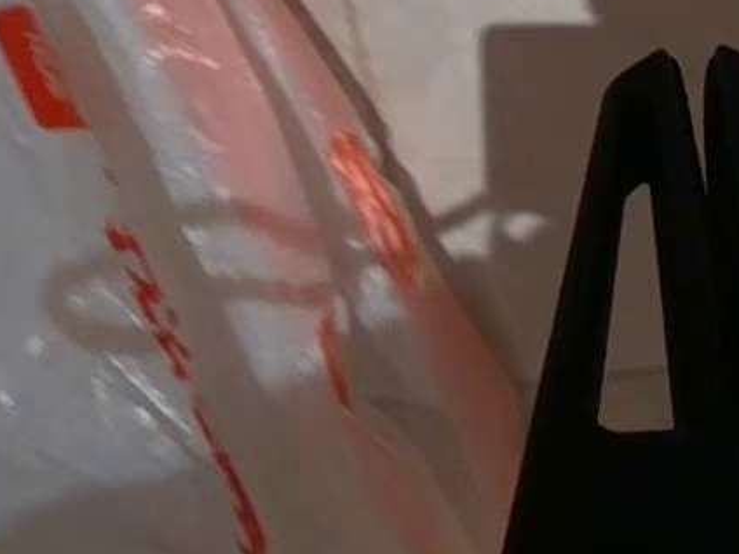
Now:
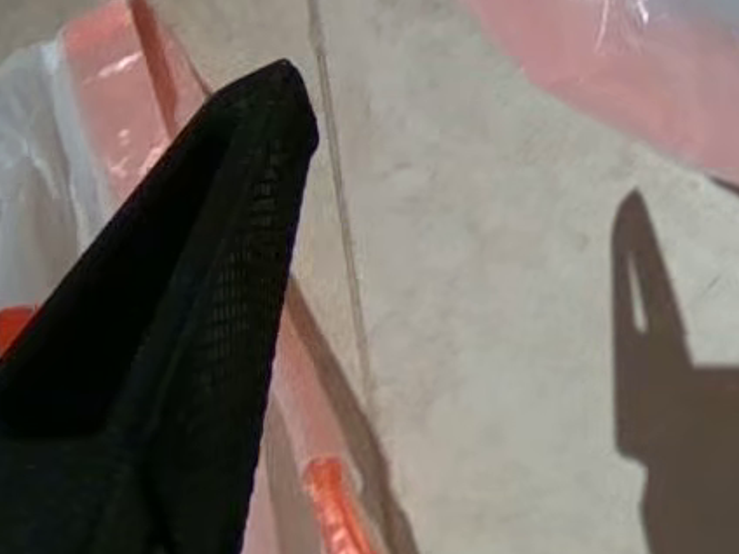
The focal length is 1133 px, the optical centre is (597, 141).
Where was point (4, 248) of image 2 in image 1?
out of view
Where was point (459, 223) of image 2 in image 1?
out of view
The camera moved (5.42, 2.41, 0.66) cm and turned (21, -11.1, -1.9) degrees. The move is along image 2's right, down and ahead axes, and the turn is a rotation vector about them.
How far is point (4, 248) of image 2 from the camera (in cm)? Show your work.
In image 1: out of view, so can't triangulate
Estimated depth ≈ 28.0 cm
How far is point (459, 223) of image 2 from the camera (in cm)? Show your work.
In image 1: out of view, so can't triangulate
Estimated depth ≈ 28.9 cm
